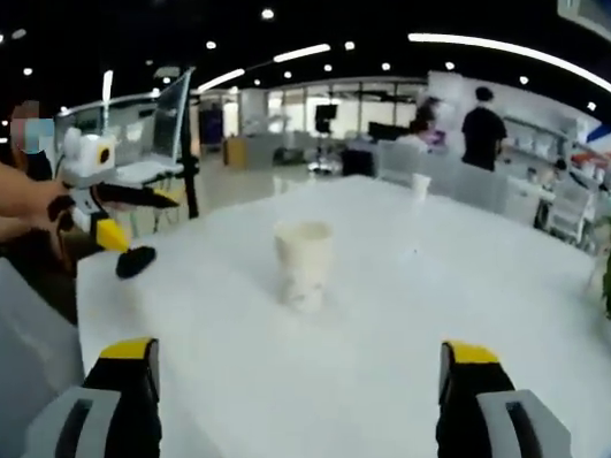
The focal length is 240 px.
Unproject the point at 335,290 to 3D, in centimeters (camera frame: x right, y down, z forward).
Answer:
(4.6, 9.4, 36.2)

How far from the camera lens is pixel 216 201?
3.234 m

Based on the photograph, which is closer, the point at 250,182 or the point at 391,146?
the point at 391,146

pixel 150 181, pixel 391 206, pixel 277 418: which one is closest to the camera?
pixel 277 418

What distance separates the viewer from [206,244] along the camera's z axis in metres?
0.486

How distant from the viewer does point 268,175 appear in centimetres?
470.4

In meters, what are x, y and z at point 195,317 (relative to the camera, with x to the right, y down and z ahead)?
(-0.149, 0.119, 0.292)

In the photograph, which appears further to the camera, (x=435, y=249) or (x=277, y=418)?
(x=435, y=249)

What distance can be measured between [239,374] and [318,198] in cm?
64.1

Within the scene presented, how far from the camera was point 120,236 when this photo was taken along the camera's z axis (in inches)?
7.87

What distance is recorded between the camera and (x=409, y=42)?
120.39 inches

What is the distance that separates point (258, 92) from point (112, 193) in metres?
6.061

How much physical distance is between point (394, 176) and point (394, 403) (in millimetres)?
2281

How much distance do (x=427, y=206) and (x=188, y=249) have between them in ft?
2.488

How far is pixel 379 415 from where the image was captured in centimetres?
17.5

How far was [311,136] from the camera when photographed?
17.813 feet

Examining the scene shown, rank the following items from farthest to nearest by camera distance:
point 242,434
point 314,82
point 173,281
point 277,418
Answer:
point 314,82
point 173,281
point 277,418
point 242,434

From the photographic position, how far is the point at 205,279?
0.375 m

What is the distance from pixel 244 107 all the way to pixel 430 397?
6.152m

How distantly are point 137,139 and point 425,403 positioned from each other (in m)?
6.343

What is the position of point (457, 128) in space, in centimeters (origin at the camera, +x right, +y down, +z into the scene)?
(184.7, -123.0, 236.4)

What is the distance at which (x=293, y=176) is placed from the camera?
15.070ft

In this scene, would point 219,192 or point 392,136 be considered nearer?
point 219,192
